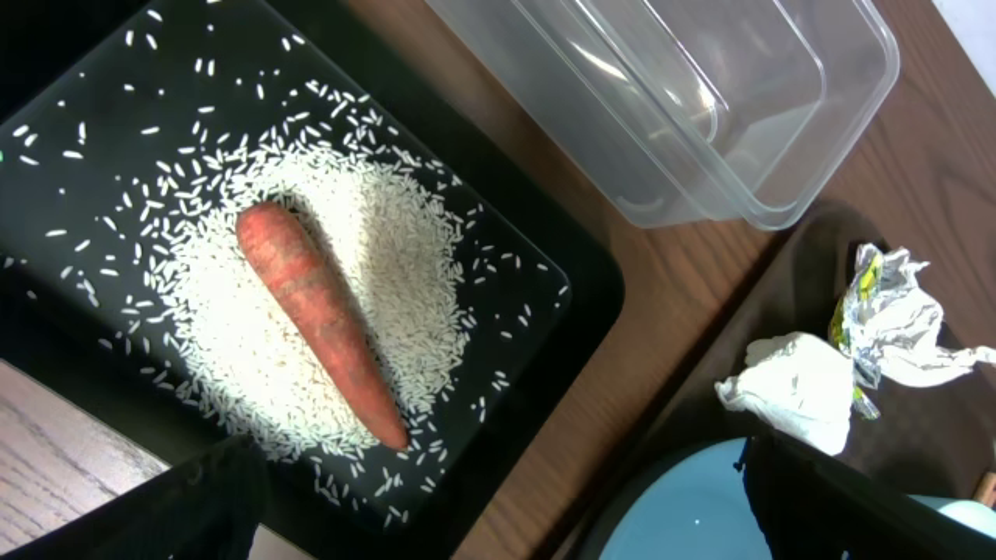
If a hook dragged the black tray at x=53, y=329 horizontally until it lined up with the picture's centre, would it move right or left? right
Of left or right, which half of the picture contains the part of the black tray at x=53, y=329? left
